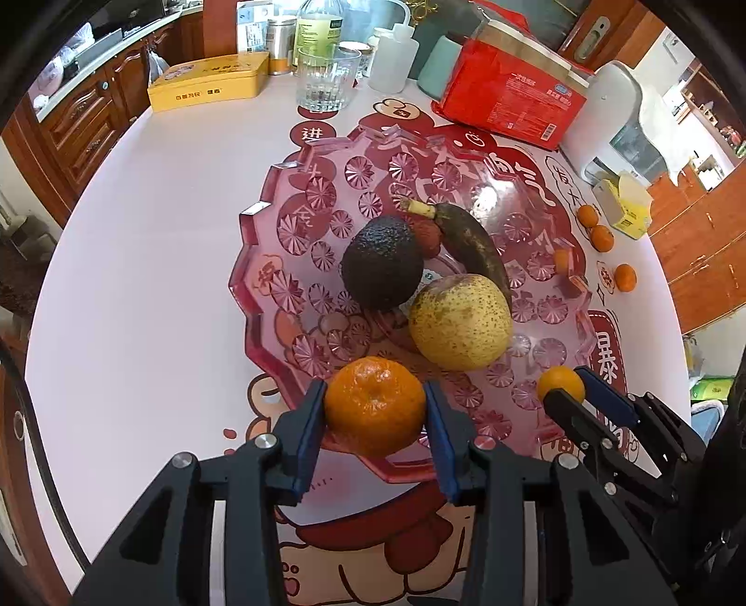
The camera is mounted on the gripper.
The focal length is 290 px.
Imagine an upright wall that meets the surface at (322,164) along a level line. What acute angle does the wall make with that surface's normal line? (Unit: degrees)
47
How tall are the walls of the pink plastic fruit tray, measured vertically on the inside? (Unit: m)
0.067
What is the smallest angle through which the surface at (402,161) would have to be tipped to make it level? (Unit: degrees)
49
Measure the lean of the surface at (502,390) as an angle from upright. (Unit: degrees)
48
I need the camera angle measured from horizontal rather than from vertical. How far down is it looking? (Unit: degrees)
64
